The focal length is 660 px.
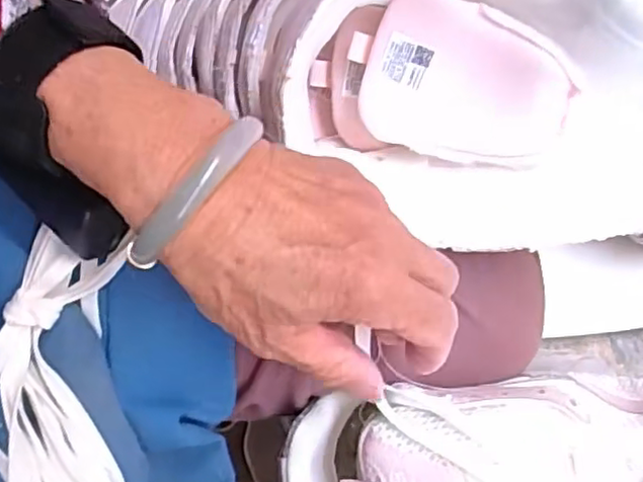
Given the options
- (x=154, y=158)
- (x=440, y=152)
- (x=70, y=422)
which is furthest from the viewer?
(x=440, y=152)

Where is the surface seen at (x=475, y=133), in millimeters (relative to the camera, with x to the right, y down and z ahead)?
(78, -55, 331)

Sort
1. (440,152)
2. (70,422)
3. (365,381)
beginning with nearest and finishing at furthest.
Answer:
(365,381)
(70,422)
(440,152)

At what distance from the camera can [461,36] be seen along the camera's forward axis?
323mm

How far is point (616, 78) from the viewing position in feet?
1.008

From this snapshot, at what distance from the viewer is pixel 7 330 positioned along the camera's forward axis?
294mm

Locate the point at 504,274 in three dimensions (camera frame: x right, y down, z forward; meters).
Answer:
(0.085, 0.016, 0.307)

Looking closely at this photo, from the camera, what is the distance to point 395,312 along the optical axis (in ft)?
0.778

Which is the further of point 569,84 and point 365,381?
point 569,84

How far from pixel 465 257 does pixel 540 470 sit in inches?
4.02

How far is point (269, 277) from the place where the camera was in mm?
225

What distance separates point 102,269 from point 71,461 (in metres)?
0.083

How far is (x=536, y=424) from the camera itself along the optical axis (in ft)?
1.022

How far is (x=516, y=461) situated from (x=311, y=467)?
107 millimetres

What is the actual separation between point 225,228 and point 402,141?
0.503 ft

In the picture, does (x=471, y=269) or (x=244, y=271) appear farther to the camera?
(x=471, y=269)

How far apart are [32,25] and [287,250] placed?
11.2cm

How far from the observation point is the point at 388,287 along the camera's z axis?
23.2cm

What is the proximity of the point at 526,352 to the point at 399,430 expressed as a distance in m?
0.080

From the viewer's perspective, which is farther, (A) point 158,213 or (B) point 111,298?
(B) point 111,298

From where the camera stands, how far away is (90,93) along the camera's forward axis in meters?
0.218

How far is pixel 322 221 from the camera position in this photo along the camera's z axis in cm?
23.1

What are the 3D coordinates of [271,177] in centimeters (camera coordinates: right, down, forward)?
(-1.7, -2.2, 23.1)
